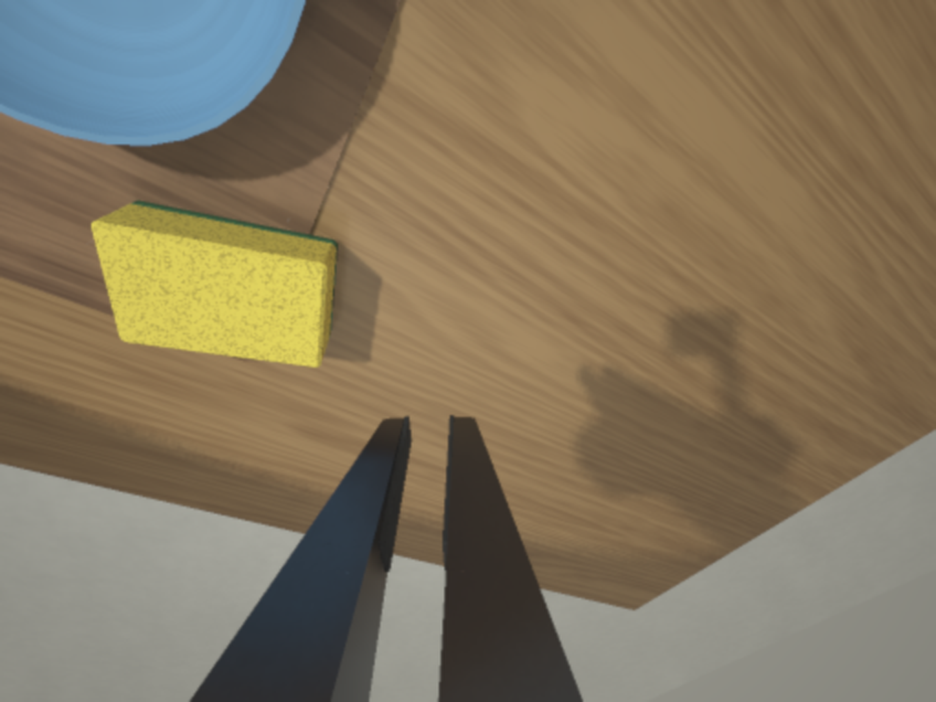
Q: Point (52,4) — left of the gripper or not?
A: Yes
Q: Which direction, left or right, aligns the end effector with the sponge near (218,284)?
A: Pretty sure it's left.
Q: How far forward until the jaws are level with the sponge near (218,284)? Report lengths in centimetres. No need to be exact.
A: About 12 cm along the axis.
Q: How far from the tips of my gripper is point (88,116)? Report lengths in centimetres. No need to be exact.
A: roughly 20 cm
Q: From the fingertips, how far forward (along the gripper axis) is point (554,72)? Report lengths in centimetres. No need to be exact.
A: Roughly 17 cm.
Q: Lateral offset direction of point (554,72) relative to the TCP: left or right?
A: Right, no doubt.
